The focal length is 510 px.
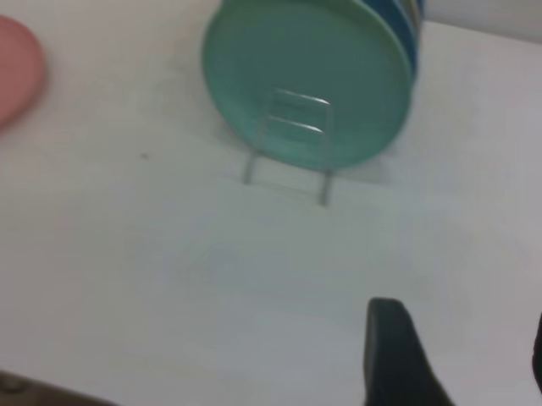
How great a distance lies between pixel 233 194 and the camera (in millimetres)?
530

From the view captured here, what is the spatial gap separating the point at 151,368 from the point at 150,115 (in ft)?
0.94

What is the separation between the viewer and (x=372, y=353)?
0.12 metres

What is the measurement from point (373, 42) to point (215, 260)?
0.24 meters

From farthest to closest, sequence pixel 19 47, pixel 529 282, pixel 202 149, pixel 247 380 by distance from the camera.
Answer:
pixel 19 47 > pixel 202 149 > pixel 529 282 > pixel 247 380

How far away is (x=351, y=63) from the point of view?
46.6 centimetres

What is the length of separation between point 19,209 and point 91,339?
159 millimetres

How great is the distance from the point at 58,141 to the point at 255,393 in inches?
13.27

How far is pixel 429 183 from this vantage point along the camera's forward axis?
0.55 meters

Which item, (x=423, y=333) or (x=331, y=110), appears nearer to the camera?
(x=423, y=333)

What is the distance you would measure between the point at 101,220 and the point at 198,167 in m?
0.11

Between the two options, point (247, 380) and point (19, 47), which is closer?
point (247, 380)

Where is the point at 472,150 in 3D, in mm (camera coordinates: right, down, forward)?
(230, -63, 579)

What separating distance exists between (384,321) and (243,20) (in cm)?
39.9

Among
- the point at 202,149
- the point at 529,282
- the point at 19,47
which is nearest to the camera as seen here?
the point at 529,282

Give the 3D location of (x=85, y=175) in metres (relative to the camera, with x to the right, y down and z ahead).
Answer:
(-0.187, -0.033, 0.534)

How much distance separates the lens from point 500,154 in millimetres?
578

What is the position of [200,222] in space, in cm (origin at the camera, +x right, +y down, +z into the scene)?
(-6.6, 1.5, 51.0)

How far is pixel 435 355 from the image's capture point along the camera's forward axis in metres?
0.45

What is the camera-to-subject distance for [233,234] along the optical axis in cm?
50.4

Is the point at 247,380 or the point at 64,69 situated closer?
the point at 247,380

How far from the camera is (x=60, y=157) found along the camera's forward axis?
545 mm

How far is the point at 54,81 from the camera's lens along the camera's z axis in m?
0.60
